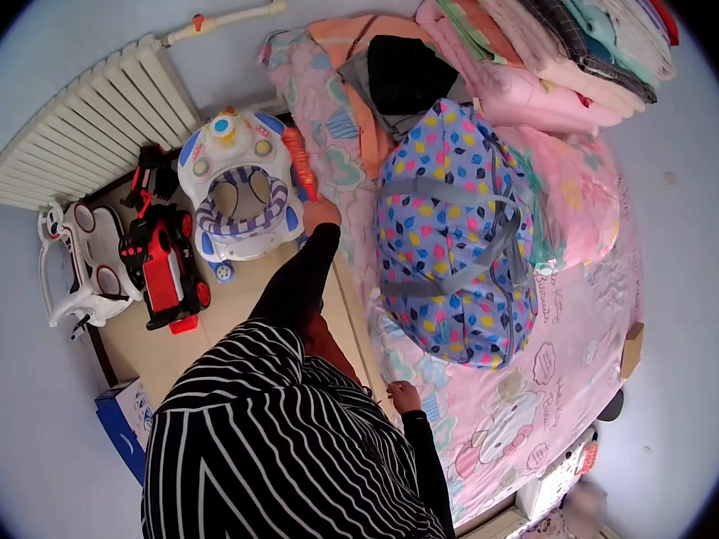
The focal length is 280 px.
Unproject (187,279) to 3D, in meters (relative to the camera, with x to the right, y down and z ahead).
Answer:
(-0.797, 0.041, 1.109)

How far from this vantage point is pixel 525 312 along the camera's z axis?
50.2 centimetres

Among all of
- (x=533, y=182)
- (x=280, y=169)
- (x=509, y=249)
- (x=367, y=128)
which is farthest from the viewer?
(x=280, y=169)

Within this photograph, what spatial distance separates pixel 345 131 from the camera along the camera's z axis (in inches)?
28.76

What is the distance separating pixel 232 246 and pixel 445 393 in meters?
0.896

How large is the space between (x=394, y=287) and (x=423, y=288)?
3.45 inches

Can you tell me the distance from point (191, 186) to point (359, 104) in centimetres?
66.4

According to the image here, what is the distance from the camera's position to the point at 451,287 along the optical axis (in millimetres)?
484

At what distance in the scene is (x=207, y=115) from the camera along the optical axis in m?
0.916

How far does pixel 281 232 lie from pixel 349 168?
36.9 centimetres

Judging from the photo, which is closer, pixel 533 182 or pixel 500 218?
pixel 500 218

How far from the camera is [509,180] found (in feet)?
1.595

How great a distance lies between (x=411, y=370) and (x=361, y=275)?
32.1cm

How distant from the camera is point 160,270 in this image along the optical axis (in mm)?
963

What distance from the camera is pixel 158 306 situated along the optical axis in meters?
0.995

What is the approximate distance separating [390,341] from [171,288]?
92.5cm

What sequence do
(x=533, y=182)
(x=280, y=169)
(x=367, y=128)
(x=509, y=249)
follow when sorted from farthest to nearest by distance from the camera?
(x=280, y=169) → (x=367, y=128) → (x=533, y=182) → (x=509, y=249)

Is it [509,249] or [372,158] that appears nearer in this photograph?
[509,249]

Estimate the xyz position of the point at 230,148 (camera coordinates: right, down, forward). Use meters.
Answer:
(-0.459, -0.446, 0.853)

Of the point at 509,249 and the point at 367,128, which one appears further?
the point at 367,128

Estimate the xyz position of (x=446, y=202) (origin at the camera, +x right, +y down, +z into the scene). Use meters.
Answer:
(0.159, -0.123, 0.477)

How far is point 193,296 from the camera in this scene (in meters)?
1.102

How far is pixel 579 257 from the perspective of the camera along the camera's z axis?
0.628 metres
